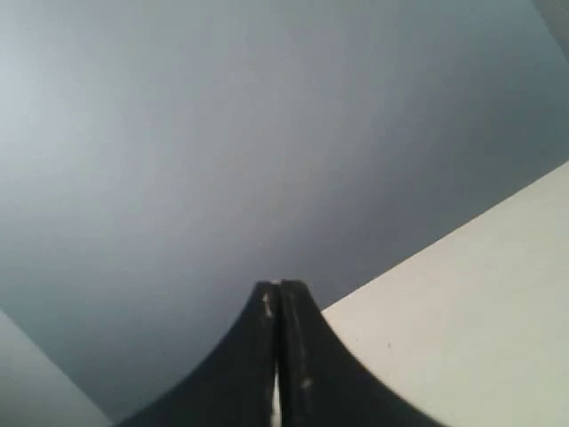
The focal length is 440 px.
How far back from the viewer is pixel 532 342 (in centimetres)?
40.1

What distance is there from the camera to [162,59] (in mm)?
875

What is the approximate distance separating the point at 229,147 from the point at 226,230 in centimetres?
18.2

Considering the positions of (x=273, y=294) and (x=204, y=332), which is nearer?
(x=273, y=294)

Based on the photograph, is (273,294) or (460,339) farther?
(460,339)

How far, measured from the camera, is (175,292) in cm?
98.4

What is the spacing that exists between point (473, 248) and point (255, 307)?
1.836 ft

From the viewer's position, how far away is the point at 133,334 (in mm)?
1006

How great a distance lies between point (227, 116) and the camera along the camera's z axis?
899 mm

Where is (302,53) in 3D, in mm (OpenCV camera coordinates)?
(38, -280, 871)

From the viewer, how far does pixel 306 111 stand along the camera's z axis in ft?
2.930

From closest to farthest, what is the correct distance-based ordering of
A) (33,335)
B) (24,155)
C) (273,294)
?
(273,294)
(24,155)
(33,335)

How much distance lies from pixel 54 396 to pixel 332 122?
2.959 feet

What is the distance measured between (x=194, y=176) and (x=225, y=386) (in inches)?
34.62

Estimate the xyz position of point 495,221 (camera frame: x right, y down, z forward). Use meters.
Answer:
(0.295, 0.036, 0.614)

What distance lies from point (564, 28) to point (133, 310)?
1.060 meters

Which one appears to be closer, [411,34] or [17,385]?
[411,34]

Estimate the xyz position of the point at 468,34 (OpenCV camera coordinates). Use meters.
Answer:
(0.358, -0.311, 0.854)

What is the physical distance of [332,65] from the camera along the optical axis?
873 mm

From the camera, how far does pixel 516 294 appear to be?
467mm

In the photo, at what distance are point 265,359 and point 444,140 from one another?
89.2cm

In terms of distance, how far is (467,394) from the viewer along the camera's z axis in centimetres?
39.9

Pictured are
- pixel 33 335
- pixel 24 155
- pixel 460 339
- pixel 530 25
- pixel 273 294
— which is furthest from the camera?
pixel 33 335
